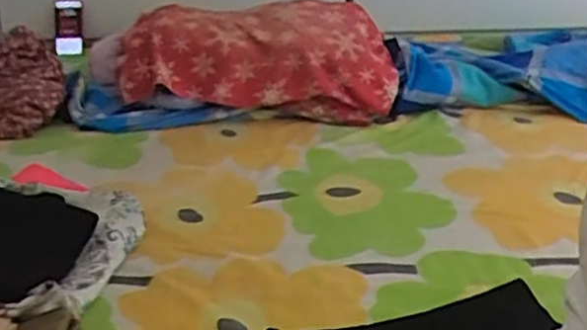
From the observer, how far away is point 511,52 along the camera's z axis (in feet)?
5.774

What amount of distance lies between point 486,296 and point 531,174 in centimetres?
42.3

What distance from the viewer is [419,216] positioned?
1.130 m

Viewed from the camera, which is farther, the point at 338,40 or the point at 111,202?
the point at 338,40

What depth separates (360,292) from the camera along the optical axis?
3.110 ft

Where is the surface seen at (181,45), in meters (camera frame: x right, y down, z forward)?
(-0.238, -0.253, 1.491)

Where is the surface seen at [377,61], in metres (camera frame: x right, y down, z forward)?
(0.183, -0.226, 1.539)

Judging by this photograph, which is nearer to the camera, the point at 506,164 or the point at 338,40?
the point at 506,164

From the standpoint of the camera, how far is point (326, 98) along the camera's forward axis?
1.504m

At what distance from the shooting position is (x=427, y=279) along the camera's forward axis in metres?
0.967

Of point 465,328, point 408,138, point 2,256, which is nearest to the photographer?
point 465,328

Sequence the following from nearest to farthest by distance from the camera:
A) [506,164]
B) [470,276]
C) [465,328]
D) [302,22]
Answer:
[465,328] < [470,276] < [506,164] < [302,22]

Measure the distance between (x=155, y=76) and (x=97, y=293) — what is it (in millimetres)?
665

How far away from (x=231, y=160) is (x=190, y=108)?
0.677 ft

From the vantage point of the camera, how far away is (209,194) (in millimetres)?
1232

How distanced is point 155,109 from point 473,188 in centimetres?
70.6

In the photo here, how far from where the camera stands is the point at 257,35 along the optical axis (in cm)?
153.6

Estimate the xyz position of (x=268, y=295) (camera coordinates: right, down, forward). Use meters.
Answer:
(-0.034, 0.174, 0.938)

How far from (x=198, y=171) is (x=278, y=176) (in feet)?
0.486

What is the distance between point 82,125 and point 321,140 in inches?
20.60

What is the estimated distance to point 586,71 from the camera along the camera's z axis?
154.3 centimetres

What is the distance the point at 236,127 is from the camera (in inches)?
59.58
